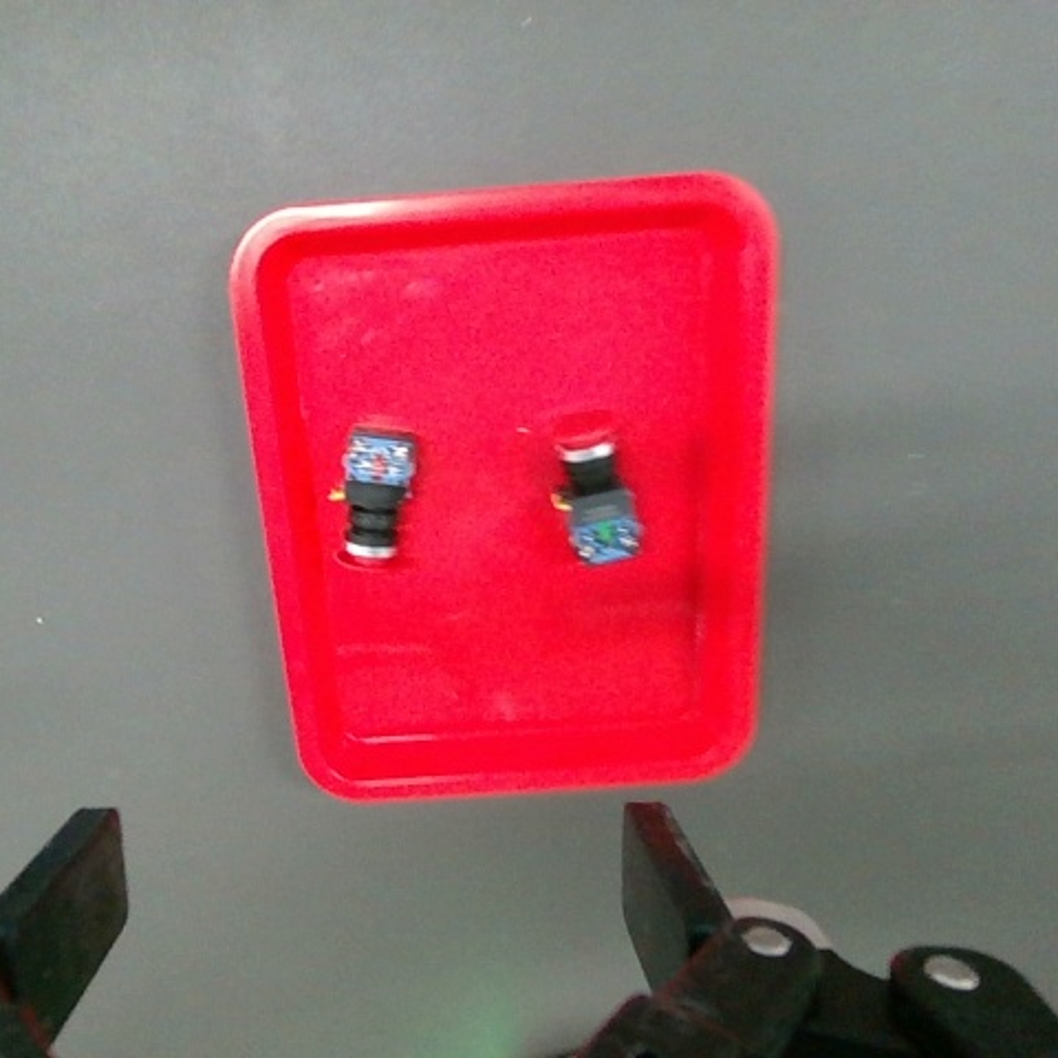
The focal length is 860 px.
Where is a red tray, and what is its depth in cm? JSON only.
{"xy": [490, 289], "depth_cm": 43.9}
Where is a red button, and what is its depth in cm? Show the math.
Pixel: (375, 492)
Edges: (380, 430), (380, 558)
Span in pixels = 558 - 430 = 128 px
True span ≈ 7.0 cm
Distance from the camera = focal length * true span / span in pixels = 860 * 7.0 / 128 = 47.0 cm
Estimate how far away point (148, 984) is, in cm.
59.1
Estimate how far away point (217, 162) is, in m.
0.422
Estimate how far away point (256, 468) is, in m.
0.446
